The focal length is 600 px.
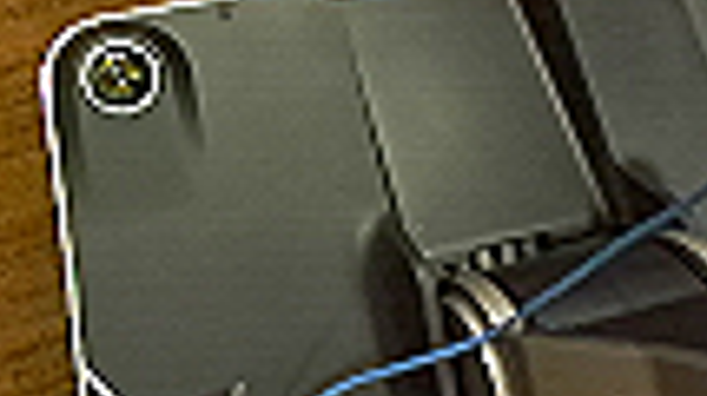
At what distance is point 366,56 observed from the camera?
0.489 m

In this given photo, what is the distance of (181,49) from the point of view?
433 mm

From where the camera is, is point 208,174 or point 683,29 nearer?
point 208,174

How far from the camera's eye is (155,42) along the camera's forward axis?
427 mm

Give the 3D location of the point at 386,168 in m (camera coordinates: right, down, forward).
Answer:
(0.025, -0.024, 0.470)

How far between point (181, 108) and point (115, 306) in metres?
0.144

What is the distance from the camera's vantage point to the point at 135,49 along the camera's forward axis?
41.7 centimetres

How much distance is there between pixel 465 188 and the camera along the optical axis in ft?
1.606

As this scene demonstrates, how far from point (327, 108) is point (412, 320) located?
16.6 cm

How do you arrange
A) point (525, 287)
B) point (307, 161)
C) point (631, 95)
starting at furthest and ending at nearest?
point (631, 95), point (307, 161), point (525, 287)

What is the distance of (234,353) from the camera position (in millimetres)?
406

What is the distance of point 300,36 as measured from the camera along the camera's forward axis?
0.456 metres

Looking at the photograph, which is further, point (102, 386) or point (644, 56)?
point (644, 56)

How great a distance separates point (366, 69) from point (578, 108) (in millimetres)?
184

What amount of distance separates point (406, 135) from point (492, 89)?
0.091m

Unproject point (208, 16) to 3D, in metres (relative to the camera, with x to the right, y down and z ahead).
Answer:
(-0.111, -0.138, 0.443)

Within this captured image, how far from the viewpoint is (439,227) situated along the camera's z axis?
1.559 feet

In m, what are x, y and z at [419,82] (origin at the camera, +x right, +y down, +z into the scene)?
(0.054, -0.097, 0.497)

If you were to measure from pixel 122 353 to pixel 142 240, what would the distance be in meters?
0.074

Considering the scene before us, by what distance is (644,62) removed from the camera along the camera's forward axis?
0.521 m

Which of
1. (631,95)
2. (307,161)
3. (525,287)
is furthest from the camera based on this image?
(631,95)

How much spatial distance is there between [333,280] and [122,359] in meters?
0.149

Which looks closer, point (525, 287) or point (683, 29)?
point (525, 287)
